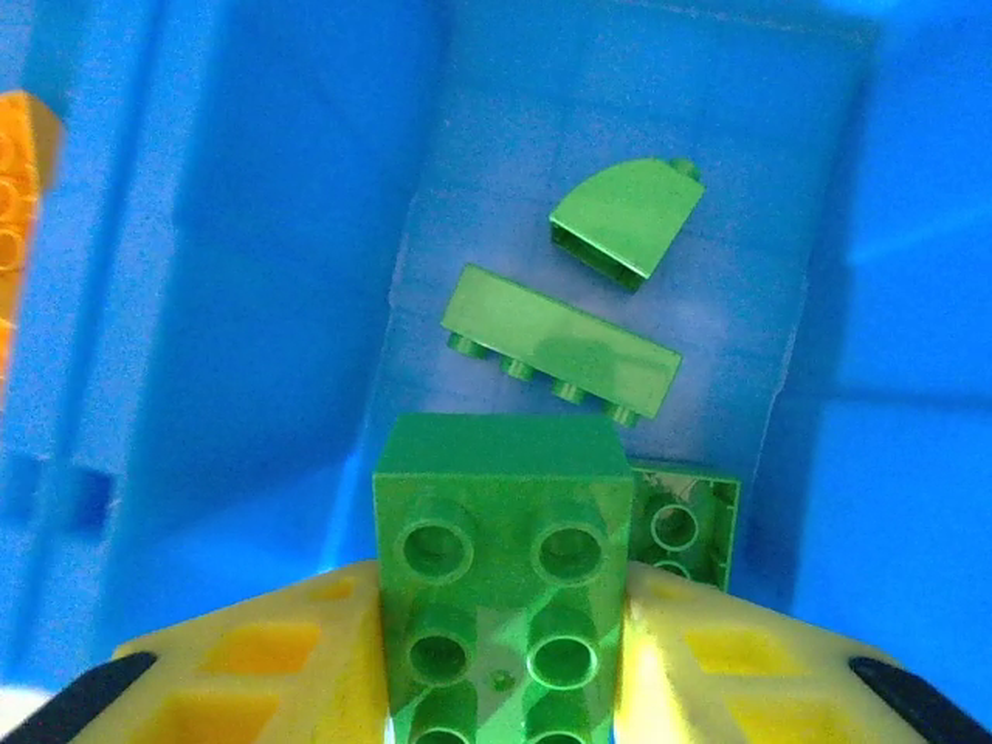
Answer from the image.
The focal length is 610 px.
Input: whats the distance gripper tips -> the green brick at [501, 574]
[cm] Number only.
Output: 1.5
